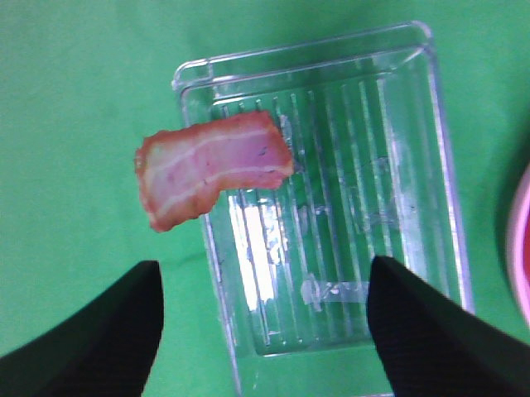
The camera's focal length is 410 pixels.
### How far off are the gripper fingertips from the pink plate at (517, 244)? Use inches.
~7.8 inches

